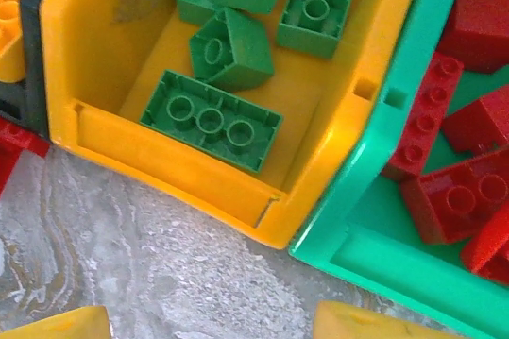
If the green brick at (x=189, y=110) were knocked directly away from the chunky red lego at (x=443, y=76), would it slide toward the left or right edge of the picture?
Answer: left
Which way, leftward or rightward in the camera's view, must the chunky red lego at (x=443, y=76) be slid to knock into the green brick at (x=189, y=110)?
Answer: leftward
